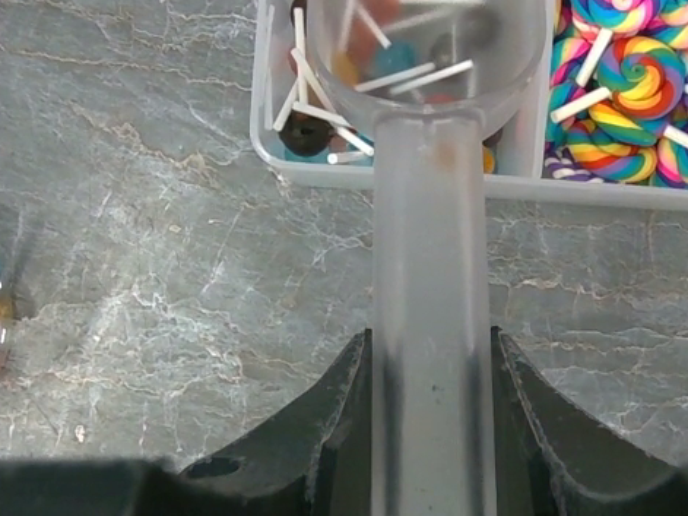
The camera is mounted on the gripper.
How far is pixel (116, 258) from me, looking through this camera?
That's 8.6 in.
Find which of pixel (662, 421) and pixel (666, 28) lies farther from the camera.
Pixel (662, 421) is more distant.
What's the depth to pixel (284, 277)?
The camera is 8.5 in from pixel (284, 277).
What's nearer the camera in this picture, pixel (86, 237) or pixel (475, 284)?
Pixel (475, 284) is the nearer one.
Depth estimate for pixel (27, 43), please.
8.6 in.
